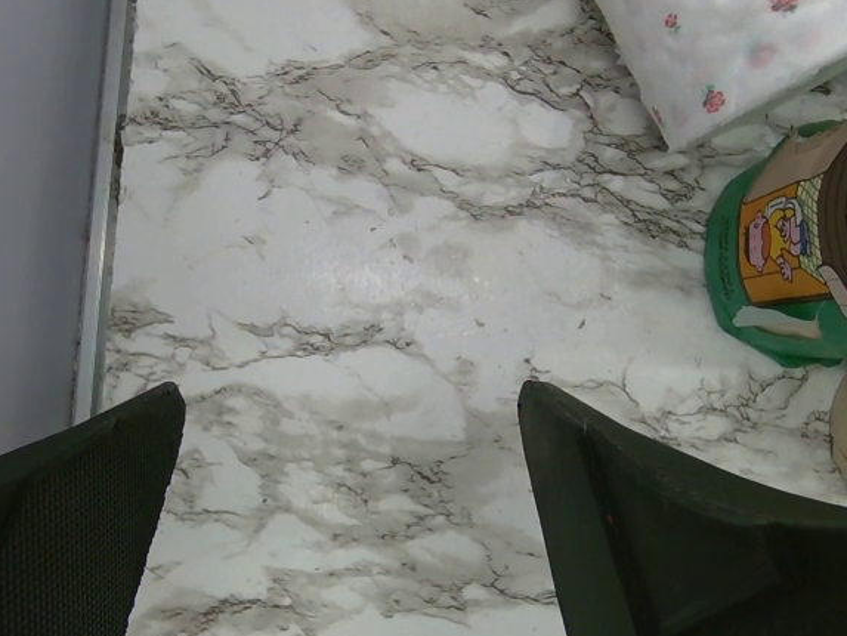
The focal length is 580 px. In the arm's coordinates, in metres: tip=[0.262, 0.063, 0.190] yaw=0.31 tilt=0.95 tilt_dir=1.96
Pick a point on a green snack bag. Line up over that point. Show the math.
Green snack bag: pixel (776, 232)
Where the gripper would land: (395, 377)
Error right in the picture: about 0.166 m
Error up in the picture: about 0.062 m
Picture right, in the arm's axes = (cos(yaw), sin(yaw)) = (cos(0.31), sin(0.31)) = (0.952, 0.305)
Picture up, in the arm's axes = (-sin(yaw), cos(yaw)) = (-0.305, 0.952)
Move = error right * picture right + error up * picture up = 0.166 * (0.952, 0.305) + 0.062 * (-0.305, 0.952) = (0.139, 0.110) m
Target = tip + move = (0.262, 0.063) + (0.139, 0.110) = (0.401, 0.173) m
Length of the move = sqrt(0.139^2 + 0.110^2) = 0.177 m
Lined up before the move (within 0.02 m)? 0.177 >= 0.02, so no
